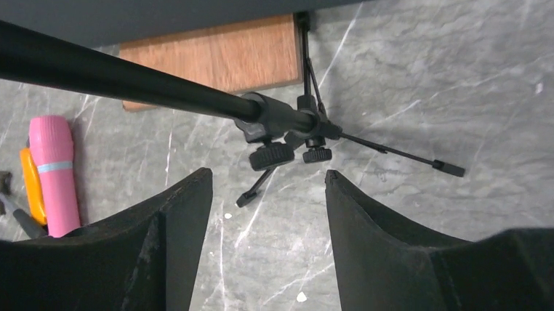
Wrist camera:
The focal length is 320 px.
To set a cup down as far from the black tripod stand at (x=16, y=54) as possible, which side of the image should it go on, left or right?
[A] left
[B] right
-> [B]
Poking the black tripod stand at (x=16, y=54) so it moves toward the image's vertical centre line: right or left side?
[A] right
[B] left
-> [B]
